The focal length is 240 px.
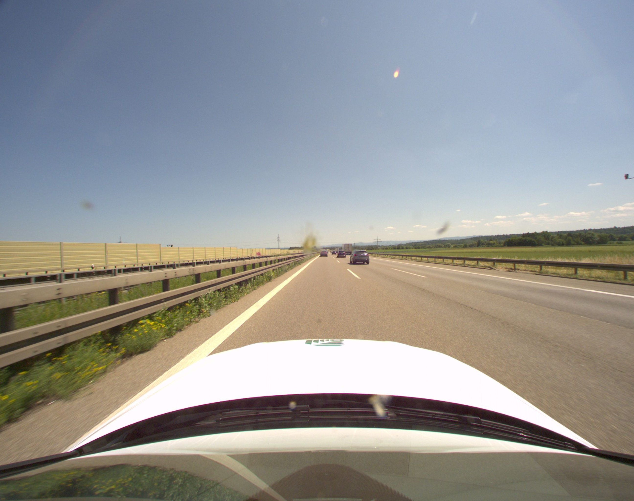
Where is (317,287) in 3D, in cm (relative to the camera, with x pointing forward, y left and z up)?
(988, 18, -157)

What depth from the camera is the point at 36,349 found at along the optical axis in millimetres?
2555

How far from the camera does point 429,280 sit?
1140cm

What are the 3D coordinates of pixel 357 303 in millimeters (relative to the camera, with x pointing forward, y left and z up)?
(6811, -1040, -1539)

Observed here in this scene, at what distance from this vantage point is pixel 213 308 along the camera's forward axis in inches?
243

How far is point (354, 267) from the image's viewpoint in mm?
20117

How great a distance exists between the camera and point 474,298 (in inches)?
282

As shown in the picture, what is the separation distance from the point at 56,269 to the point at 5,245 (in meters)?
4.35

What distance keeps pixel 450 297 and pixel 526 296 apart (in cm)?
239

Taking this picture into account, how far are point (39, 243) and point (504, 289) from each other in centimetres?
3724

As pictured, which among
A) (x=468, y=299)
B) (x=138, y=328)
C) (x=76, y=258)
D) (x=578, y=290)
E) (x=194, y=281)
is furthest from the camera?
(x=76, y=258)

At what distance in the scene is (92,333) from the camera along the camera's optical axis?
122 inches

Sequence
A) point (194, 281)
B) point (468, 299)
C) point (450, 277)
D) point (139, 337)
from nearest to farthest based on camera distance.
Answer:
point (139, 337) < point (468, 299) < point (194, 281) < point (450, 277)

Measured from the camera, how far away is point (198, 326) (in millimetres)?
4879

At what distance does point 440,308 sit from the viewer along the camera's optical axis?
19.9 feet

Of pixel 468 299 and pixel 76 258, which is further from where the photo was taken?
pixel 76 258

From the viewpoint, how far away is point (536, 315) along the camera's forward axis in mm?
5333

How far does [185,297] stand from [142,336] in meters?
1.71

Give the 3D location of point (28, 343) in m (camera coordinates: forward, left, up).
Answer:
(2.56, 3.16, -1.01)

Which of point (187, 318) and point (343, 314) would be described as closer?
point (187, 318)

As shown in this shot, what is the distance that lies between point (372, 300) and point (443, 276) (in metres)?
8.18

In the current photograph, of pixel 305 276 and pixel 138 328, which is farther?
pixel 305 276

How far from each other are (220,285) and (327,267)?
46.6 ft
